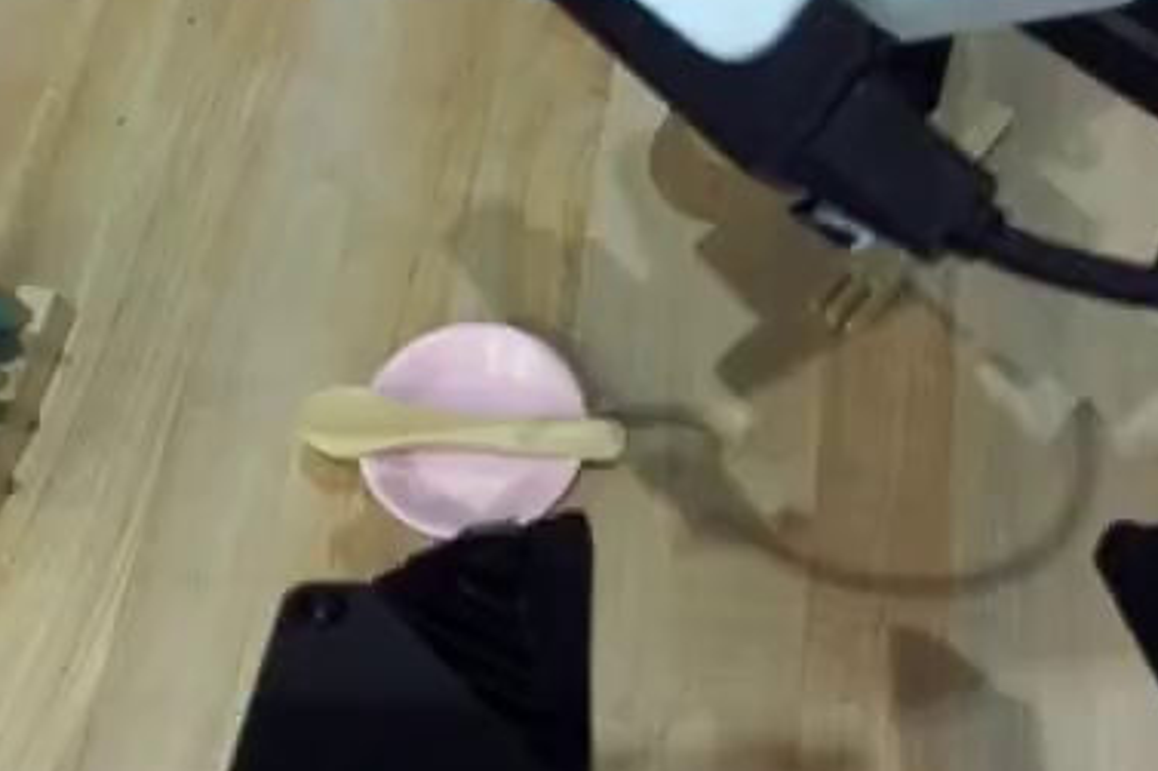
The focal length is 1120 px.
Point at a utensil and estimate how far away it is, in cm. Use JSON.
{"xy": [354, 425], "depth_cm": 37.7}
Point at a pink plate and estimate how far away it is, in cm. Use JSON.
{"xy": [477, 367], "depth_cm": 39.4}
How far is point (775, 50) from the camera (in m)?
0.168
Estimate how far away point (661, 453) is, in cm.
38.9
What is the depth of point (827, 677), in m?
0.359
